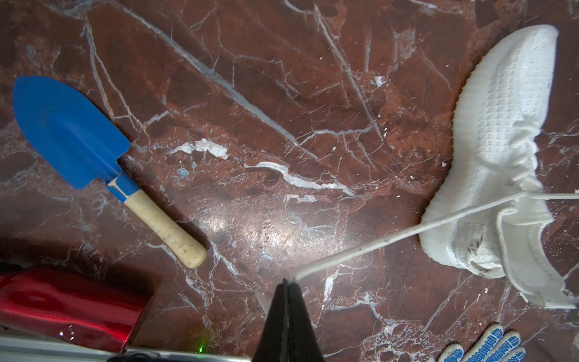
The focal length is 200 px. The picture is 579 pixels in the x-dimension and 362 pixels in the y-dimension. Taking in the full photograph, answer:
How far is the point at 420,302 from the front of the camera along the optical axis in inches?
11.16

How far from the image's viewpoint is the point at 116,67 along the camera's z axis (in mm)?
179

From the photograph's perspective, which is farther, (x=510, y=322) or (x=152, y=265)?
(x=510, y=322)

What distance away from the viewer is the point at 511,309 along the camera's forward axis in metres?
0.31

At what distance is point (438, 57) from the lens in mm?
214

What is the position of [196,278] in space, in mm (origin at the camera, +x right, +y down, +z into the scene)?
(-104, 104, 231)

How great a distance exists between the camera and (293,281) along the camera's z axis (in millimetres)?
95

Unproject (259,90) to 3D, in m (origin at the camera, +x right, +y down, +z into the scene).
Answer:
(-0.028, -0.081, 0.198)

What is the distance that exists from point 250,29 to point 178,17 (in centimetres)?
6.2

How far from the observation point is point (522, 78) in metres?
0.20

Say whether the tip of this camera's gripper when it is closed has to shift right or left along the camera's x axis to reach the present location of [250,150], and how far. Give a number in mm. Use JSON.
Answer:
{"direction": "left", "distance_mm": 38}

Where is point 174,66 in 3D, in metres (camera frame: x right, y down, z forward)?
(-0.104, -0.096, 0.184)

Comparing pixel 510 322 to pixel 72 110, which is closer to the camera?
pixel 72 110

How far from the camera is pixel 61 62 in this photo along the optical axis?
0.566 feet

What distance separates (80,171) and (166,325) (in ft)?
0.59

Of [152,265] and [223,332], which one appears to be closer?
[152,265]

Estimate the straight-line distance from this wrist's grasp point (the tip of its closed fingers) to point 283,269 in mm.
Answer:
157

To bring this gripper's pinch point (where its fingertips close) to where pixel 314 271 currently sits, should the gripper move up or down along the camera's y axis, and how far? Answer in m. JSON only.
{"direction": "down", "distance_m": 0.053}

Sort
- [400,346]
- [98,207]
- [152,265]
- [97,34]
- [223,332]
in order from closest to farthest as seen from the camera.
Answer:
[97,34]
[98,207]
[152,265]
[223,332]
[400,346]

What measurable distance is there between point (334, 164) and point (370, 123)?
0.06 metres

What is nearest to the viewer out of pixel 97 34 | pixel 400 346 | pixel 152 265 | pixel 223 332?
pixel 97 34

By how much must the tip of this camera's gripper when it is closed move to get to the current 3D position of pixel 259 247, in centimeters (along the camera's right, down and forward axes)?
(-3.2, 2.1, 13.9)

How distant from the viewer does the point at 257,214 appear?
22.4 cm

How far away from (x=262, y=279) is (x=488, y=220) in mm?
236

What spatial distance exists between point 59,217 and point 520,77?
1.522ft

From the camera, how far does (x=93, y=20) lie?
170mm

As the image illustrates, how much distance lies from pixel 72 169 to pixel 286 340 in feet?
0.76
